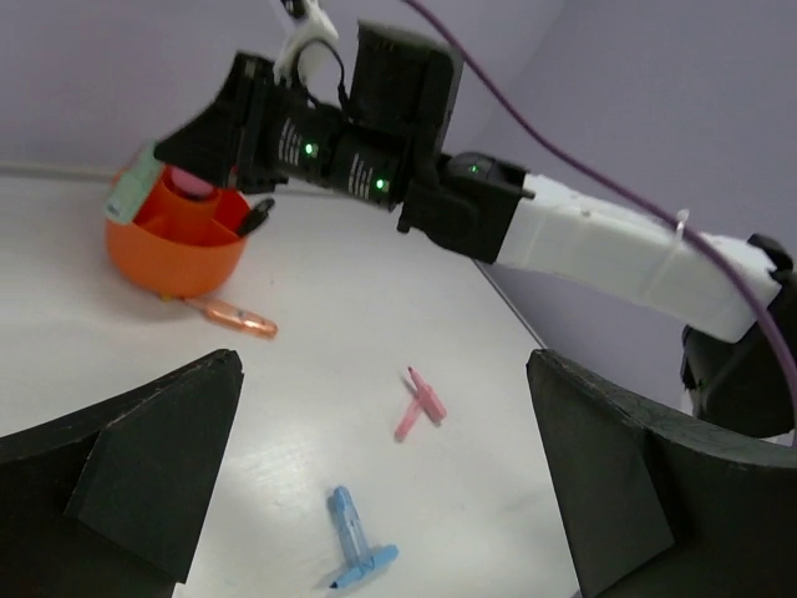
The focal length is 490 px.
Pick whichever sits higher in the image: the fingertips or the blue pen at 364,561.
the fingertips
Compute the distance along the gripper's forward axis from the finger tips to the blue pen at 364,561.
1.5 cm
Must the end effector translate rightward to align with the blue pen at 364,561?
no
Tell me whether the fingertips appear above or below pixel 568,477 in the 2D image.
above
